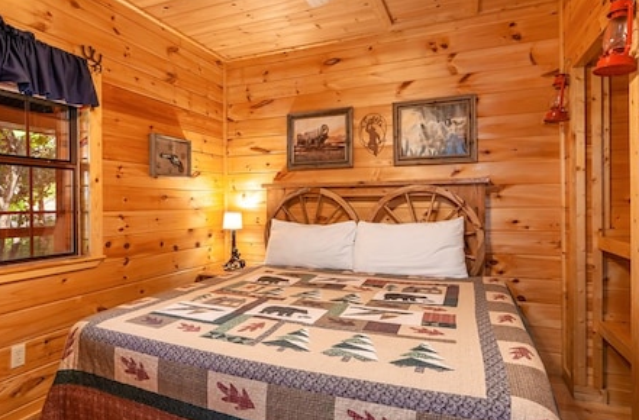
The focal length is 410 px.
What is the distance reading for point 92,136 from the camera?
2404 mm

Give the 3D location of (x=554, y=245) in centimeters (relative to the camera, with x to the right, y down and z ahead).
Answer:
(158, 25, 290)

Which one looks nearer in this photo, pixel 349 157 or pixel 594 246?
pixel 594 246

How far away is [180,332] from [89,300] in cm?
123

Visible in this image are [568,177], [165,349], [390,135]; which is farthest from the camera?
[390,135]

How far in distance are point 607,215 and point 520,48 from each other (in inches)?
51.1

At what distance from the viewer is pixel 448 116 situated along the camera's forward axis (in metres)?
3.14

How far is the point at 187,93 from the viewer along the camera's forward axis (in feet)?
10.9

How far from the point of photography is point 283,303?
1950 mm

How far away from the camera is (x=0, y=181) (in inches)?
78.7

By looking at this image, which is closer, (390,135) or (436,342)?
(436,342)

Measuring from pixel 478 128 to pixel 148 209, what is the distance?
2.47m

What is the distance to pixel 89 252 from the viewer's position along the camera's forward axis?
2.40 meters

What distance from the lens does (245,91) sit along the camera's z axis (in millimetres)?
3770

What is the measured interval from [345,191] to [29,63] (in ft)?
7.43

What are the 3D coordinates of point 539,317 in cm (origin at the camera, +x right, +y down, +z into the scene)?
(150, 75, 292)

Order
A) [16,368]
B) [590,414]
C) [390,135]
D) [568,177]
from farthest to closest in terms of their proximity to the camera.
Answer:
[390,135], [568,177], [590,414], [16,368]

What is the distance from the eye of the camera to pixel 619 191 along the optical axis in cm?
257

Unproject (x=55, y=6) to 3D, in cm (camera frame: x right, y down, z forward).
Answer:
(-148, -114, 219)

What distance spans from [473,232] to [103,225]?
250 cm

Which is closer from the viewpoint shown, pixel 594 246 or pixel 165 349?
pixel 165 349

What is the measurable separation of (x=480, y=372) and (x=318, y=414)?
48 cm

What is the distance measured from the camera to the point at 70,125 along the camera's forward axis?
2389 millimetres
